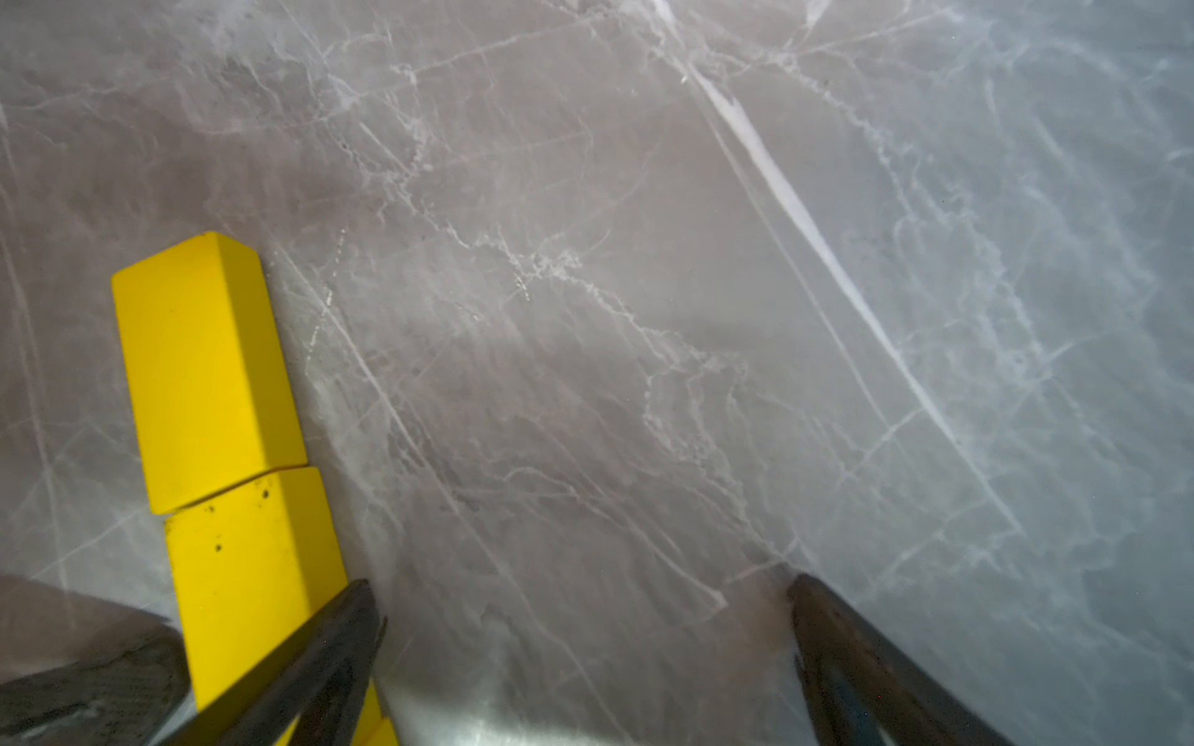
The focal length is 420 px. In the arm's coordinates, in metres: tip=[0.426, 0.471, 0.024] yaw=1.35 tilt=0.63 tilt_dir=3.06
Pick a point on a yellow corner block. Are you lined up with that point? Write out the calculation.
Yellow corner block: at (209, 386)
Where the gripper would land if lowered straight down: (590, 589)
Gap right in the picture ≈ -0.094 m
Gap up in the picture ≈ 0.045 m
Picture right, in the arm's axes = (cos(yaw), sin(yaw)) = (cos(1.35), sin(1.35)) = (0.219, 0.976)
Picture up, in the arm's axes = (-sin(yaw), cos(yaw)) = (-0.976, 0.219)
Move = gap right · picture right + gap up · picture up = -0.094 · (0.219, 0.976) + 0.045 · (-0.976, 0.219) = (-0.065, -0.082) m
Target = tip + move = (0.426, 0.471) + (-0.065, -0.082) = (0.361, 0.389) m
Distance to move = √((-0.065)² + (-0.082)²) = 0.105 m
Lined up (within 0.02 m)? 0.105 ≥ 0.02, so no
